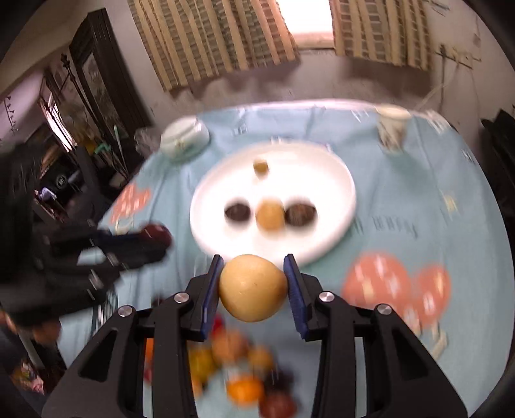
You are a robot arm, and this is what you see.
### what is distance between the dark brown fruit at [299, 213] and the pale yellow round fruit at [253, 286]
Answer in mm.
About 174 millimetres

### What depth does the camera see the dark brown fruit at [299, 213] at, in mm?
About 251 millimetres

### What's farther from the viewpoint: the pale yellow round fruit at [253, 286] or the teal cloth at [405, 187]?
The teal cloth

### Tell me how wide the dark brown fruit at [299, 213] is. Answer in mm.
About 40 millimetres

